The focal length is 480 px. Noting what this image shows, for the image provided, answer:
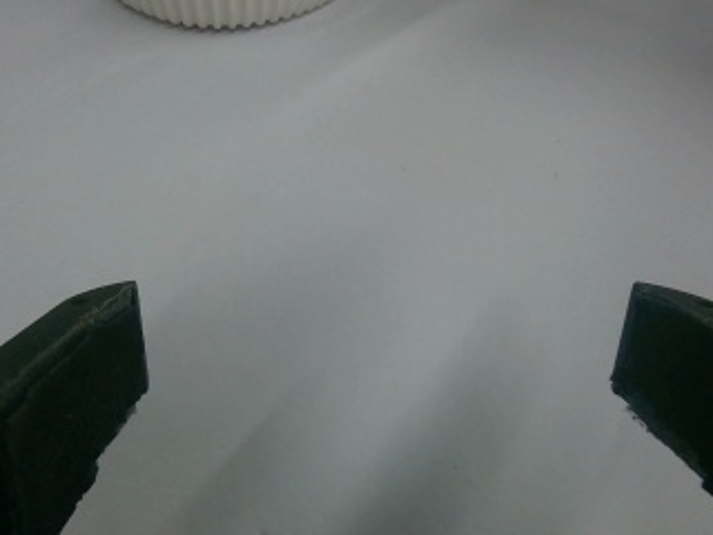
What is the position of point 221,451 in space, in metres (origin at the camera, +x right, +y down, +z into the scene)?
(-0.034, 0.047, 0.121)

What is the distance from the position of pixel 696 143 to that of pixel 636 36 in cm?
9.2

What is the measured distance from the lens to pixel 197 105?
200 mm

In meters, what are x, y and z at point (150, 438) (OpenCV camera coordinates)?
(-0.053, 0.044, 0.120)

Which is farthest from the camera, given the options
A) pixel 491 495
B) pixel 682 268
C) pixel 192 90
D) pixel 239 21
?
pixel 239 21

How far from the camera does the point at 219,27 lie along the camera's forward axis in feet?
0.777

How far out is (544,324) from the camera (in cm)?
15.3

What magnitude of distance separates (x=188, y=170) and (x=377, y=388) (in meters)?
0.107

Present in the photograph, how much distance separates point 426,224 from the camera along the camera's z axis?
173mm

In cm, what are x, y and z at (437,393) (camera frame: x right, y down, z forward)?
(2.3, 3.5, 13.6)

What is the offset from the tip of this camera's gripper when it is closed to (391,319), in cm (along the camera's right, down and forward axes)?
(0.5, 1.0, 3.6)

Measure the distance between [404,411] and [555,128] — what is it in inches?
5.88

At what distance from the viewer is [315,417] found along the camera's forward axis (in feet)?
0.421

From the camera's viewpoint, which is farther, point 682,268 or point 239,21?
point 239,21

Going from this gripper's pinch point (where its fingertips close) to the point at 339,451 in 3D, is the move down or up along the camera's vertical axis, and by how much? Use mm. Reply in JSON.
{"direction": "down", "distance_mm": 41}

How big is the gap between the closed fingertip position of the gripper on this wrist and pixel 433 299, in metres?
0.046

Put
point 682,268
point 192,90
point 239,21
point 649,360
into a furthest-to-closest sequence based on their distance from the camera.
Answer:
point 239,21 > point 192,90 > point 682,268 > point 649,360

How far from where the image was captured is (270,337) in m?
0.141

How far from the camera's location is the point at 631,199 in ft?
0.629

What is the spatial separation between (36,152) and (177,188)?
0.190 feet

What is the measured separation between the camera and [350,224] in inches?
6.68

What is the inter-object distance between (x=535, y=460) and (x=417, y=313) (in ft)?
0.168

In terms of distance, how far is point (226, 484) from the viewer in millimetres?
116

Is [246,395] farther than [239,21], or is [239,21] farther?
[239,21]

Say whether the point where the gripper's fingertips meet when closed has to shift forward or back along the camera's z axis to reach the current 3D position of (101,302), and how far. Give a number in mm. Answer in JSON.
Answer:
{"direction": "back", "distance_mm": 32}

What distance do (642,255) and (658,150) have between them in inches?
2.58

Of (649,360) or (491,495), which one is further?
(491,495)
